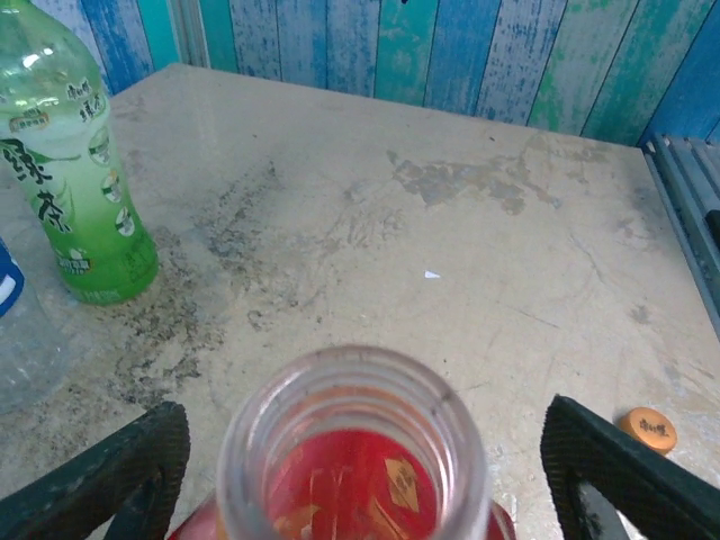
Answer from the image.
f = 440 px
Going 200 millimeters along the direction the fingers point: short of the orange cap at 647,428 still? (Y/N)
N.
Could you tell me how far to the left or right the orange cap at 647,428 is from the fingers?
Around 17.8 centimeters right.
